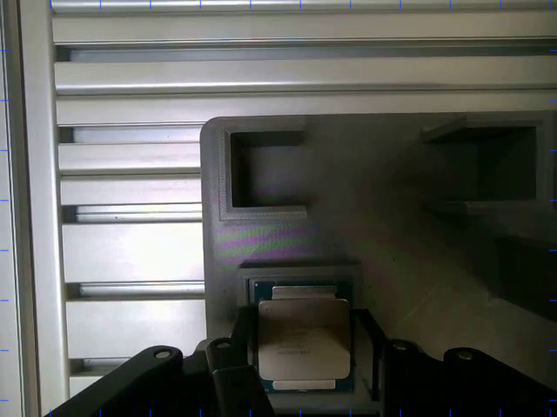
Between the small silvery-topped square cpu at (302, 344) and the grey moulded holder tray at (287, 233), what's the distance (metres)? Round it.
0.05 m or so.

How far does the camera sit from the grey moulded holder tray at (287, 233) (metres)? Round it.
Estimated at 0.16 m.

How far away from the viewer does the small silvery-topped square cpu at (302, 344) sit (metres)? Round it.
Roughly 0.15 m from the viewpoint.

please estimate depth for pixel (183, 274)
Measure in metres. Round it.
The camera is 0.17 m from pixel (183, 274).

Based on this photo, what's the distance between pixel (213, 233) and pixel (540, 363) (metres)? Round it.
They're about 0.18 m apart.

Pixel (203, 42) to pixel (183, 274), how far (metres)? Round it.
It's about 0.11 m.

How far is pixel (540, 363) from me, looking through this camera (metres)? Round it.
0.17 m, roughly.

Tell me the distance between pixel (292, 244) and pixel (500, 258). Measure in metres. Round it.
Estimated: 0.10 m.

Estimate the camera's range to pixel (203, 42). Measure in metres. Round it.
Maybe 0.17 m.

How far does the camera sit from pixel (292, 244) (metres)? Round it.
Estimated at 0.16 m.

